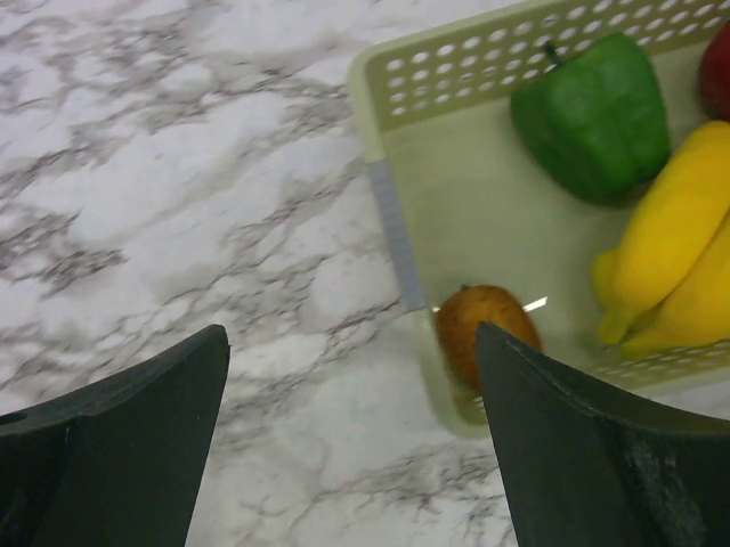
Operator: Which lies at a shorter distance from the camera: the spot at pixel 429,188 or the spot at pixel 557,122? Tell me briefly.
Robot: Looks like the spot at pixel 557,122.
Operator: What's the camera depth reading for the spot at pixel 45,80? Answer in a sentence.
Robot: It's about 36.3 centimeters away.
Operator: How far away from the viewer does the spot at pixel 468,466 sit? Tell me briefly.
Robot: About 28.4 centimeters from the camera.
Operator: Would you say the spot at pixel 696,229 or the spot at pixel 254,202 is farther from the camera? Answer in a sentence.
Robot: The spot at pixel 254,202 is more distant.
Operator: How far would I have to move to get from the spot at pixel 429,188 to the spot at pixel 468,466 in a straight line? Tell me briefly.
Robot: 18.5 centimeters or so.
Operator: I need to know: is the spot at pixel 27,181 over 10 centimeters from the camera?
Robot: yep
